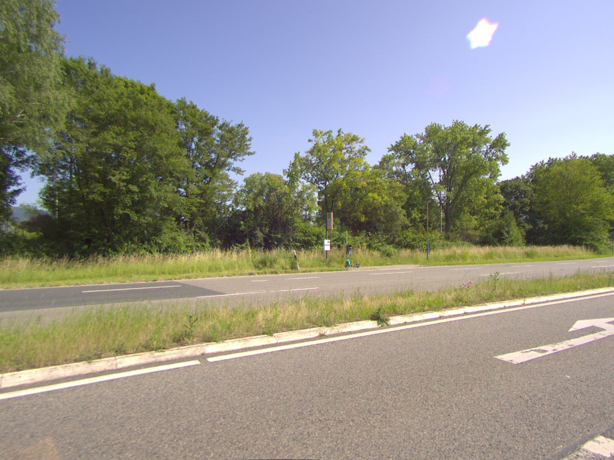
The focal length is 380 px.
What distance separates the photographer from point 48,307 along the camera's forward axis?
807 centimetres

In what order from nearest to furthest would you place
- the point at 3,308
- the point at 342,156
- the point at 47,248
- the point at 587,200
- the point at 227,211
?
the point at 3,308 < the point at 47,248 < the point at 227,211 < the point at 342,156 < the point at 587,200

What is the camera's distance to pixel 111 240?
2461cm

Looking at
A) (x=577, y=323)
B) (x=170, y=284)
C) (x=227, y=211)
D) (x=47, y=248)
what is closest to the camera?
(x=577, y=323)

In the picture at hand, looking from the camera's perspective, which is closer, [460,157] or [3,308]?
[3,308]

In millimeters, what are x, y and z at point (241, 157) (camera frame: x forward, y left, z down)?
(33331, 5878, -6204)

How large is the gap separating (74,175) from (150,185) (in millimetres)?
8559

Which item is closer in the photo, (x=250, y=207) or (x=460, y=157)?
(x=250, y=207)

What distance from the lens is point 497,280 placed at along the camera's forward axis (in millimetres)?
10152

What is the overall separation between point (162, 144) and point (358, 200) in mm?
23033

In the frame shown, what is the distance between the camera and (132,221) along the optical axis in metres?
25.5

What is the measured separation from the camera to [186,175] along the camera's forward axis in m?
26.3

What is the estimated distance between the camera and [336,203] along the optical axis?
4034 cm

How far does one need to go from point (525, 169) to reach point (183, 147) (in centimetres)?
7288

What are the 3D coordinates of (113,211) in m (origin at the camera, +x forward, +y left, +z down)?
(25.24, 13.32, -1.21)

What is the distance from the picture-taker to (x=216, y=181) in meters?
33.5

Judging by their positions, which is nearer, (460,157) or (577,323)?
(577,323)

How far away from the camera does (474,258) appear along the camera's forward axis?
31.3m

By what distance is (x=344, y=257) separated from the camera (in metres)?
25.6

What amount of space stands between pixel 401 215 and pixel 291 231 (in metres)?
17.3

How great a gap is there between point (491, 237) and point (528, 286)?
4974 cm

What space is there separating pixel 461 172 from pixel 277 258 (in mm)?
38143

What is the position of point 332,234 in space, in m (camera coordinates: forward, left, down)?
(36.58, -2.44, 0.40)
